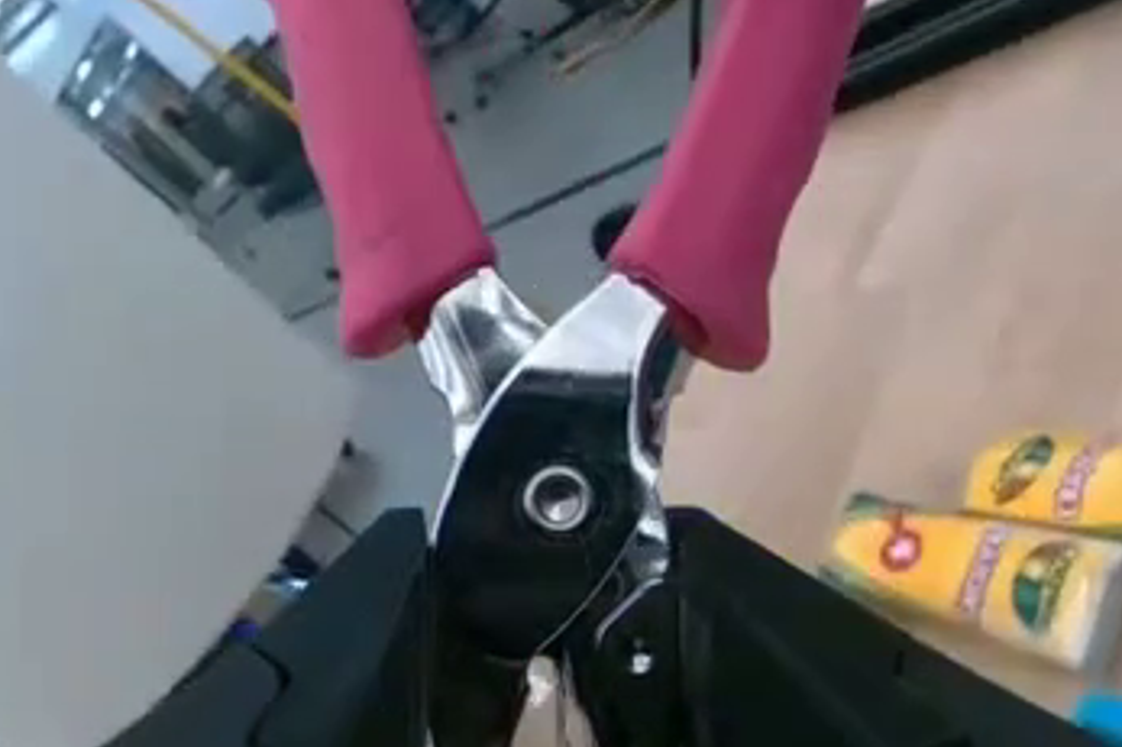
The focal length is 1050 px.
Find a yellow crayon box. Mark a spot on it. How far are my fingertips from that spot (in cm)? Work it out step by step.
Where the fingertips would meet: pixel (535, 546), depth ≈ 11.0 cm
Yellow crayon box: pixel (1023, 580), depth ≈ 28.5 cm
Forward = object depth − fingertip depth = 28.5 − 11.0 = 17.5 cm
Right of the fingertips ≈ 15.0 cm
Down from the fingertips ≈ 4.0 cm
Distance = √(forward² + right² + down²) = √(17.5² + 15.0² + 4.0²) = 23.4 cm
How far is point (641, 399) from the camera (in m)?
0.096
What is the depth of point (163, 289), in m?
0.283
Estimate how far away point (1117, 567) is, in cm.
27.0
